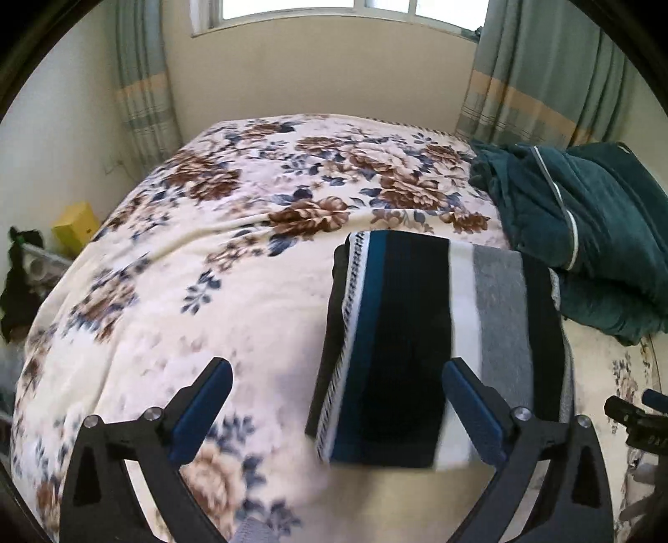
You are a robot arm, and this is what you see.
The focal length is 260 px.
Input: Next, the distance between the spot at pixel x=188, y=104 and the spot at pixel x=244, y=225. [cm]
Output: 130.5
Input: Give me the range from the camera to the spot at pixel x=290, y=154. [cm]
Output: 63.5
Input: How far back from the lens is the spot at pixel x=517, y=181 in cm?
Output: 46.7
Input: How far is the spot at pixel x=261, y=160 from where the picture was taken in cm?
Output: 61.2
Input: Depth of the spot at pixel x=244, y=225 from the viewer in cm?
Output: 46.3
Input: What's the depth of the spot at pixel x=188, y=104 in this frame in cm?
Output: 103.6
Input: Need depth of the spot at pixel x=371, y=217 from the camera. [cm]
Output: 48.9
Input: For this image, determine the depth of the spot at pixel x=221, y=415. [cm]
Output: 25.8
